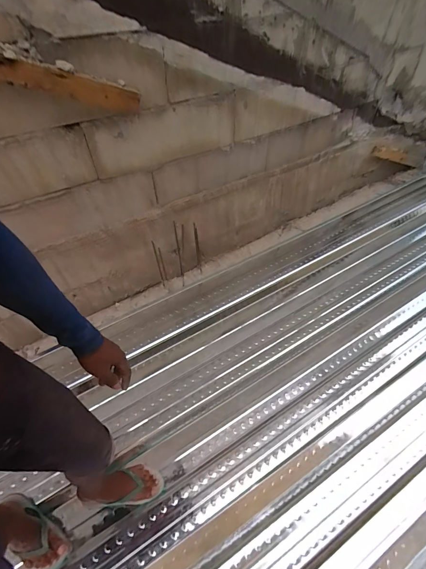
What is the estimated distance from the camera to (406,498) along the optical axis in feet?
3.132

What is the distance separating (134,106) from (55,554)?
1.430 metres

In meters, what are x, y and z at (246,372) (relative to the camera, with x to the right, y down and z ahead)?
(0.145, 0.378, 1.257)

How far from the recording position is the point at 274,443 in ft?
3.438

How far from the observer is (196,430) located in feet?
3.741

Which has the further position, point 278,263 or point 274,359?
point 278,263

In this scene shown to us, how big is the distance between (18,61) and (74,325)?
2.429 feet

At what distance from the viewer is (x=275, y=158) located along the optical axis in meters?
1.567

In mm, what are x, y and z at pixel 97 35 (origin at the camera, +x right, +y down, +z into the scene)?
(-320, -693, 902)

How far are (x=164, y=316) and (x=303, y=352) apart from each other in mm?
679

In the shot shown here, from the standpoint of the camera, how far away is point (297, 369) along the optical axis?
1292 mm

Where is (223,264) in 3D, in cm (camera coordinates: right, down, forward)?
(6.4, -10.8, 172.7)

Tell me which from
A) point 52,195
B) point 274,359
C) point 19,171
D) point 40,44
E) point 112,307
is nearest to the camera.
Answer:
point 40,44

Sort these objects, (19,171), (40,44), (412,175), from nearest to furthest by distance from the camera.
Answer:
(40,44), (19,171), (412,175)

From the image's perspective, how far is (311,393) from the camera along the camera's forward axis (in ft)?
3.902

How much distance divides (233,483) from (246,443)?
5.40 inches

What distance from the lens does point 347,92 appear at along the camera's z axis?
156.4 cm

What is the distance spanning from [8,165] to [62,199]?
193mm

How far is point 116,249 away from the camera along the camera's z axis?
1.401 metres

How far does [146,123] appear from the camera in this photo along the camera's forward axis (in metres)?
1.125

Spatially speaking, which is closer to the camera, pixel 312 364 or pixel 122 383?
pixel 122 383

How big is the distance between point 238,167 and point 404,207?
4.152ft

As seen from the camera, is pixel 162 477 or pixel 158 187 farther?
pixel 158 187
